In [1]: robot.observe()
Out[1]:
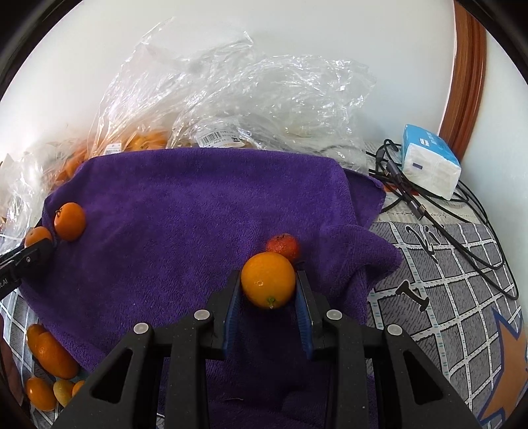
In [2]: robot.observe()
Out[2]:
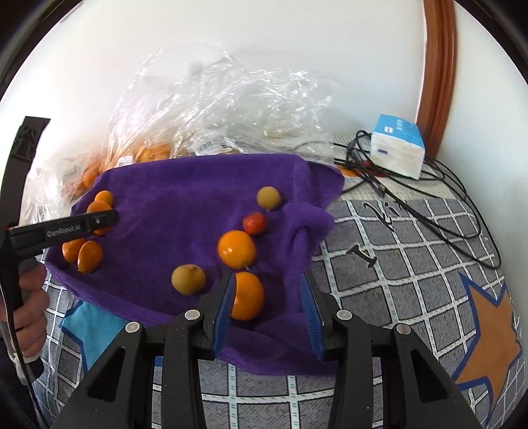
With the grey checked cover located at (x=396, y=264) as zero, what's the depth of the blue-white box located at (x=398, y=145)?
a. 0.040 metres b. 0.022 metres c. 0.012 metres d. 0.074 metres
d
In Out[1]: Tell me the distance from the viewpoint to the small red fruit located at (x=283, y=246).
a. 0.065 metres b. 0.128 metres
b
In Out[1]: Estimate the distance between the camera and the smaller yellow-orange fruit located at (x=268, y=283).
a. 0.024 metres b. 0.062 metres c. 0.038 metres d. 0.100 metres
d
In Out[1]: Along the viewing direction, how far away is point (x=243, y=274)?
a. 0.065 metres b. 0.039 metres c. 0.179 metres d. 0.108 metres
d
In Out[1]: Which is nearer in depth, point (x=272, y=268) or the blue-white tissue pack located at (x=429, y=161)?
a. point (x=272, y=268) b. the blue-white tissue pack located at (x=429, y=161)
a
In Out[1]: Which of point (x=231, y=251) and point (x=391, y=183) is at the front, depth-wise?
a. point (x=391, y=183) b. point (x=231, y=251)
b
